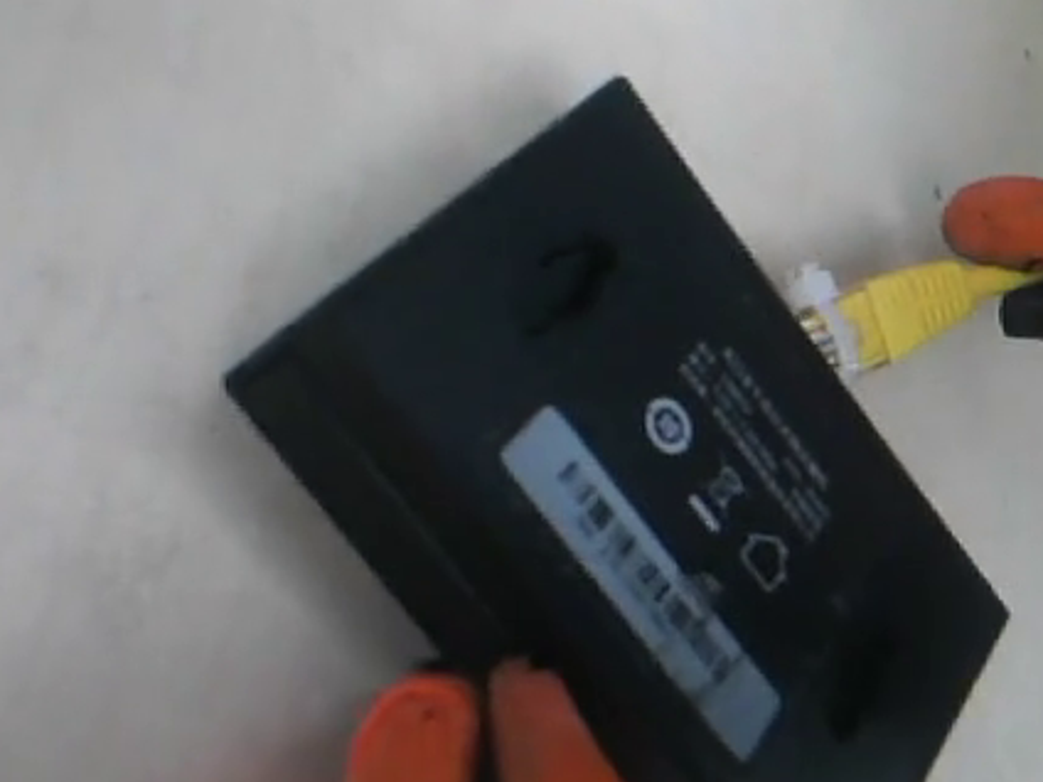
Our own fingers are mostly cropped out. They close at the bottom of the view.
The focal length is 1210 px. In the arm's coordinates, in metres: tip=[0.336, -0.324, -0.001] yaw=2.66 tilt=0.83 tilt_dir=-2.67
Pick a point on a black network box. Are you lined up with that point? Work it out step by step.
Black network box: at (628, 468)
Where the gripper would land if it went straight down: (464, 751)
Error right in the picture ≈ 0.005 m
Error up in the picture ≈ 0.026 m
Picture right, in the arm's axes = (cos(yaw), sin(yaw)) = (cos(2.66), sin(2.66)) = (-0.886, 0.463)
Picture up, in the arm's axes = (-sin(yaw), cos(yaw)) = (-0.463, -0.886)
Move = error right · picture right + error up · picture up = 0.005 · (-0.886, 0.463) + 0.026 · (-0.463, -0.886) = (-0.016, -0.021) m
New position = tip + move = (0.336, -0.324) + (-0.016, -0.021) = (0.320, -0.345) m
Distance to move = √((-0.016)² + (-0.021)²) = 0.026 m
Lined up (within 0.02 m)? 0.026 ≥ 0.02, so no
